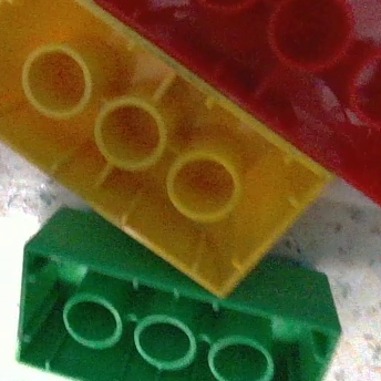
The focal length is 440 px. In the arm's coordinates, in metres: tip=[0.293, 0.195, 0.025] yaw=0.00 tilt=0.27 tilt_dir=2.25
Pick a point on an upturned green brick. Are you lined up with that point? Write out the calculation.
Upturned green brick: at (177, 321)
Where the gripper would land: (179, 298)
Gap right in the picture ≈ 0.001 m
Gap up in the picture ≈ -0.001 m
Picture right, in the arm's axes = (cos(yaw), sin(yaw)) = (cos(0.00), sin(0.00)) = (1.000, 0.000)
Picture up, in the arm's axes = (-sin(yaw), cos(yaw)) = (0.000, 1.000)
Move = gap right * picture right + gap up * picture up = 0.001 * (1.000, 0.000) + (-0.001) * (0.000, 1.000) = (0.001, -0.001) m
Target = tip + move = (0.293, 0.195) + (0.001, -0.001) = (0.294, 0.194) m
Distance to move = sqrt(0.001^2 + (-0.001)^2) = 0.001 m
Lined up (within 0.02 m)? 0.001 < 0.02, so yes
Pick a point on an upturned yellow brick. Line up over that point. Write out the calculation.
Upturned yellow brick: at (138, 138)
Where the gripper would land: (179, 298)
Gap right in the picture ≈ -0.007 m
Gap up in the picture ≈ 0.036 m
Picture right, in the arm's axes = (cos(yaw), sin(yaw)) = (cos(0.00), sin(0.00)) = (1.000, 0.000)
Picture up, in the arm's axes = (-sin(yaw), cos(yaw)) = (0.000, 1.000)
Move = gap right * picture right + gap up * picture up = -0.007 * (1.000, 0.000) + 0.036 * (0.000, 1.000) = (-0.007, 0.036) m
Target = tip + move = (0.293, 0.195) + (-0.007, 0.036) = (0.286, 0.231) m
Distance to move = sqrt((-0.007)^2 + 0.036^2) = 0.037 m
Lined up before the move (within 0.02 m)? 0.037 >= 0.02, so no
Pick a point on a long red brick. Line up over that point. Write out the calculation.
Long red brick: at (310, 33)
Where the gripper would land: (179, 298)
Gap right in the picture ≈ 0.023 m
Gap up in the picture ≈ 0.055 m
Picture right, in the arm's axes = (cos(yaw), sin(yaw)) = (cos(0.00), sin(0.00)) = (1.000, 0.000)
Picture up, in the arm's axes = (-sin(yaw), cos(yaw)) = (0.000, 1.000)
Move = gap right * picture right + gap up * picture up = 0.023 * (1.000, 0.000) + 0.055 * (0.000, 1.000) = (0.023, 0.055) m
Target = tip + move = (0.293, 0.195) + (0.023, 0.055) = (0.316, 0.250) m
Distance to move = sqrt(0.023^2 + 0.055^2) = 0.060 m
Lined up before the move (within 0.02 m)? 0.060 >= 0.02, so no
